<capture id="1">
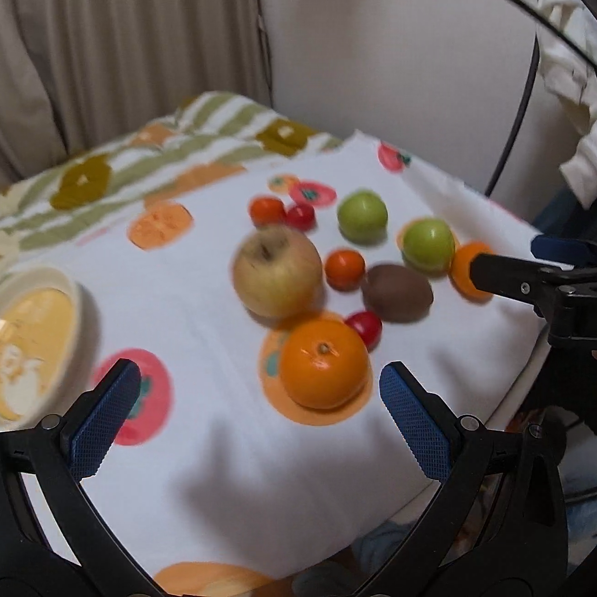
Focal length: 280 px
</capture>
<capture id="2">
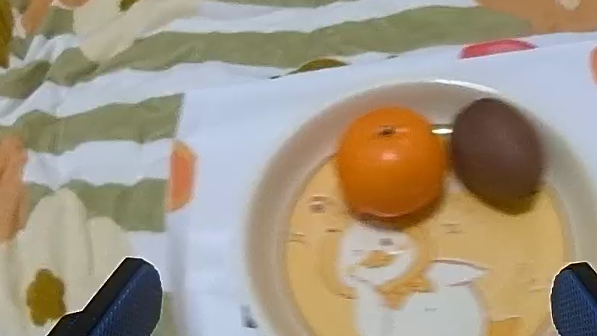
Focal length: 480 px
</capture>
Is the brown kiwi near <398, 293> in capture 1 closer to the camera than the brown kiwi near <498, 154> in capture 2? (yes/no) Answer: Yes.
